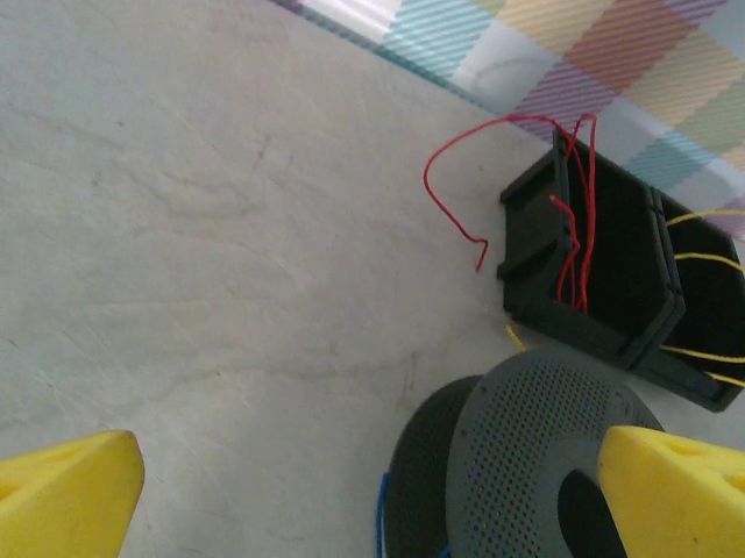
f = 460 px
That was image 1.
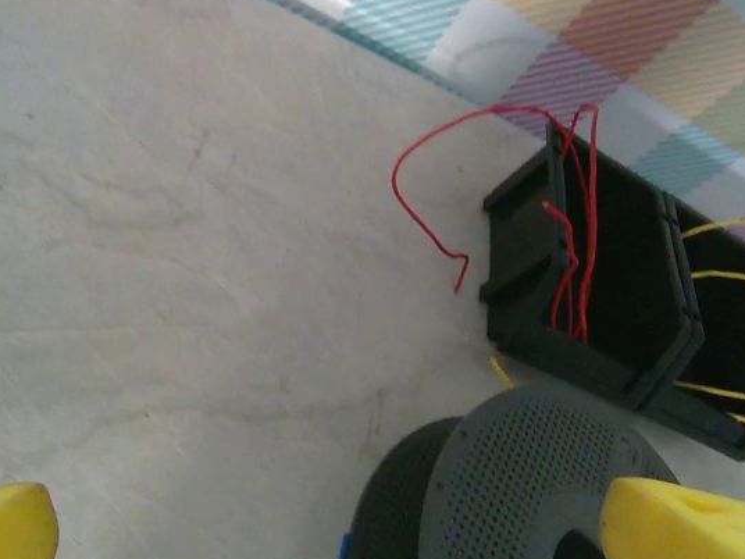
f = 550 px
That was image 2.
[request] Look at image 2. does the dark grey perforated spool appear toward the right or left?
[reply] Right
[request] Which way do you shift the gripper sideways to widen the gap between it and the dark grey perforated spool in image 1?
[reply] Left
